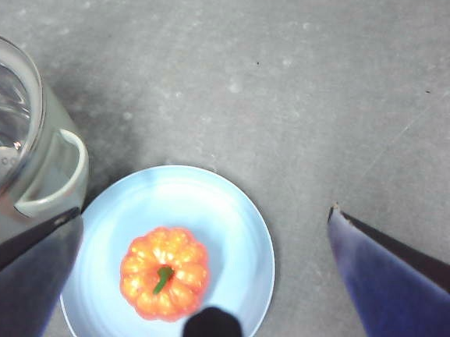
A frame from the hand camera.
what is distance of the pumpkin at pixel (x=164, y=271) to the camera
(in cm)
29.1 cm.
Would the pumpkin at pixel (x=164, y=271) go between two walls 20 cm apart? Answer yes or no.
Yes.
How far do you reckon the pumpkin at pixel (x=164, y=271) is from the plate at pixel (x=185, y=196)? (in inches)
4.2 in.
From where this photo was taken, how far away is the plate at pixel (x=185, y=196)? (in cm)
38.6 cm.
